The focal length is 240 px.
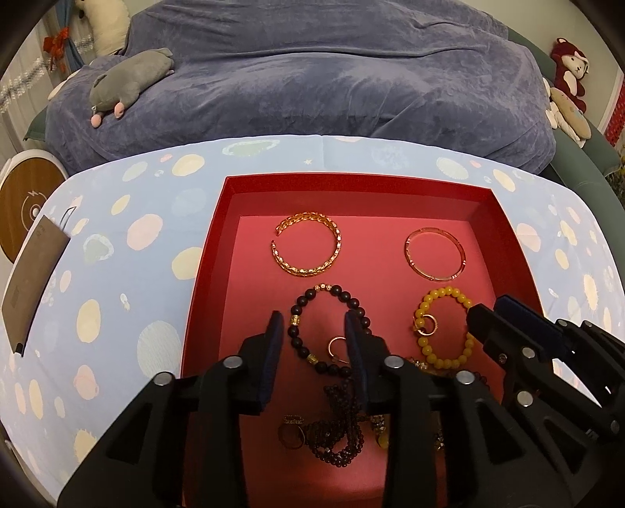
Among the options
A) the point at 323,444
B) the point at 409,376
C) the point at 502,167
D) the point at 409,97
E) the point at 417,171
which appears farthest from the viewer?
the point at 409,97

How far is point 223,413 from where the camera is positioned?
0.053 meters

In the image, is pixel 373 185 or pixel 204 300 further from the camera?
pixel 373 185

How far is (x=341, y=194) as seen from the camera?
194mm

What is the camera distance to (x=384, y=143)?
28.7cm

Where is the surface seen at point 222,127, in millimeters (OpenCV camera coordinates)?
(-273, -379, 615)

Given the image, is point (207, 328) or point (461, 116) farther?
point (461, 116)

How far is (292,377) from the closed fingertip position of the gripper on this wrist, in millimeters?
51

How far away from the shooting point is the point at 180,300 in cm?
17.3

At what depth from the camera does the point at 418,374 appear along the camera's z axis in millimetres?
67

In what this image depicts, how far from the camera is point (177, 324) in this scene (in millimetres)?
162

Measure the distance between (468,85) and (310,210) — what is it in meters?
0.930

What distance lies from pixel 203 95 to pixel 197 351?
2.450ft

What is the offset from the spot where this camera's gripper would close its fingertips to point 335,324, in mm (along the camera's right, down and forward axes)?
(16, 15, 34)

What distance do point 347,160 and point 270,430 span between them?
0.271 m

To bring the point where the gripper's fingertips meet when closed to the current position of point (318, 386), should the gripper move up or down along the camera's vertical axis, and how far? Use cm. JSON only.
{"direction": "down", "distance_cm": 5.2}

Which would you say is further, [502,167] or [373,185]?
[502,167]

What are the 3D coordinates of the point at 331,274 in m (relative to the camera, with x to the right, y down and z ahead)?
(0.015, 0.016, 0.185)

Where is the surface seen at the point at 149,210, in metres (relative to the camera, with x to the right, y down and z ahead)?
(-0.186, -0.049, 0.224)

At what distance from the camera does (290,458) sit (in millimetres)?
113

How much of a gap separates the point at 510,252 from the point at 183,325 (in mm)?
276

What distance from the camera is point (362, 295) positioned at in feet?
0.577

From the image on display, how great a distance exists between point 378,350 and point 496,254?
172 millimetres

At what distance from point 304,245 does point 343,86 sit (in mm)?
603

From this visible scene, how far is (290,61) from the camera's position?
2.046 ft

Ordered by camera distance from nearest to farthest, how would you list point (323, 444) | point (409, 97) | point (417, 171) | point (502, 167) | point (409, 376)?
point (409, 376), point (323, 444), point (417, 171), point (502, 167), point (409, 97)

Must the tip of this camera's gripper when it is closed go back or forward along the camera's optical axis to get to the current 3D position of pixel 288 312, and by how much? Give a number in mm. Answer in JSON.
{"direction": "forward", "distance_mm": 38}
